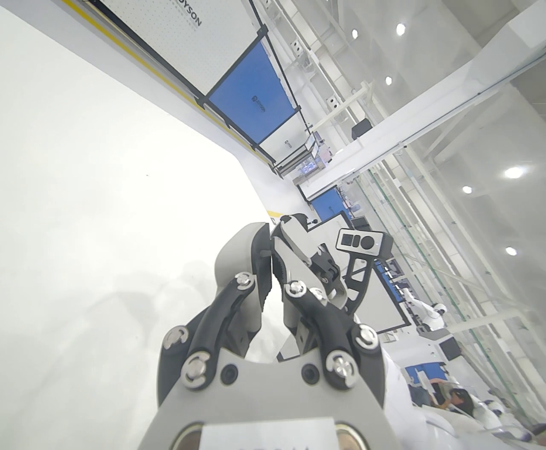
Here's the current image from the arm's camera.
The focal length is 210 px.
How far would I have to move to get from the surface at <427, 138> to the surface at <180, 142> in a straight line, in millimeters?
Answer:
Roughly 4275mm.
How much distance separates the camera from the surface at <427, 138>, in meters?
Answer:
Roughly 3.227m.
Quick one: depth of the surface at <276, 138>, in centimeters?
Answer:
Roughly 331.9cm.
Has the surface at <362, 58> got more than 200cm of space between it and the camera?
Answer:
Yes.
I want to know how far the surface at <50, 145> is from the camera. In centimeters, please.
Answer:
Roughly 20.6cm.
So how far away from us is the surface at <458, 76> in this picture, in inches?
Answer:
Roughly 74.2in.
